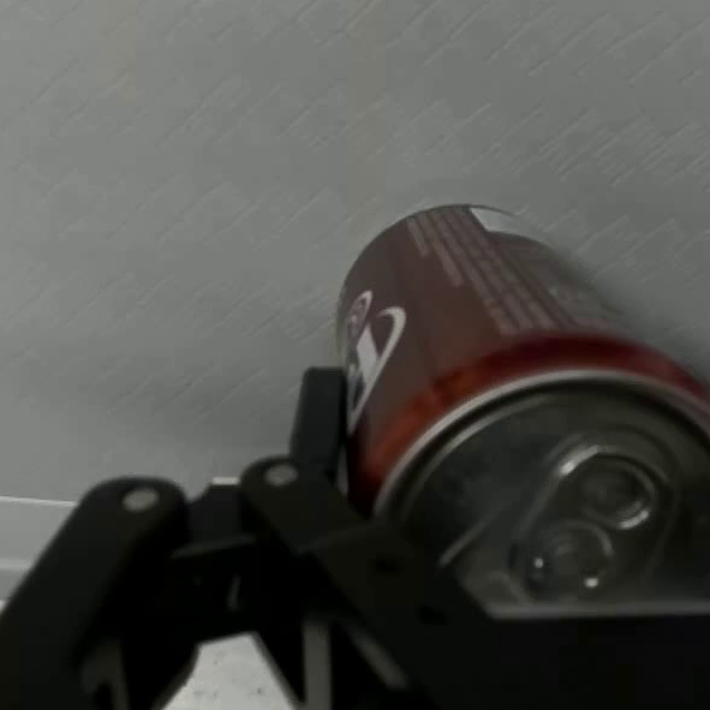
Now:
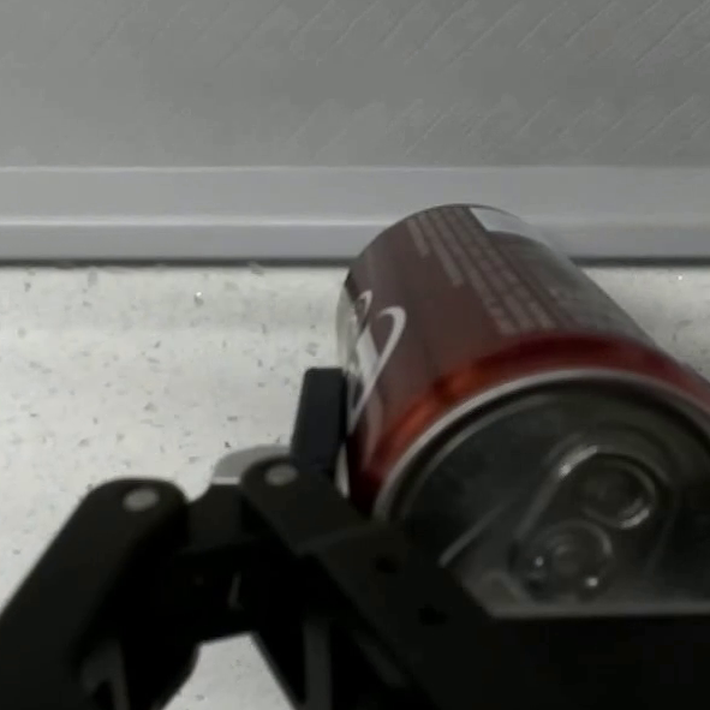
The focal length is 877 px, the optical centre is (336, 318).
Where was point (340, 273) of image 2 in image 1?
hidden
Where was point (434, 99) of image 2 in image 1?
[229, 452]
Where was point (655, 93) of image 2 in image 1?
hidden
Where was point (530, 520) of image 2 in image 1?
moved
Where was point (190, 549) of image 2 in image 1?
on the gripper
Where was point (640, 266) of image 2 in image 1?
hidden
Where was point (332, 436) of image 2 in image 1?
on the gripper
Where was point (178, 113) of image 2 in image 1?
out of view
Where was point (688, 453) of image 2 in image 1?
on the gripper
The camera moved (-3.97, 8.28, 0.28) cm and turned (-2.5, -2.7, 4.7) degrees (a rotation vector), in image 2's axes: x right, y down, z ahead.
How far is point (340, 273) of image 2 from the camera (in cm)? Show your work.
Same point in image 1: hidden, so can't triangulate
Depth by eye ≈ 24.5 cm
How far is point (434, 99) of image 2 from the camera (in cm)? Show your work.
Same point in image 1: (229, 452)
Lens distortion: small
With the camera's turn undone = (229, 452) rotated by (2.5, 2.7, -4.7) degrees = (281, 419)
Disparity in y = 419 - 99 = 320 px
Pixels from centre = 419 - 318 = 101 px
Depth = (focal length * move down - pixels from centre * move ahead) / disparity = (877 * 8.28 - 101 * 0.28) / 320 = (7261.56 - 28.28) / 320 = 7233.28 / 320 = 22.6 cm
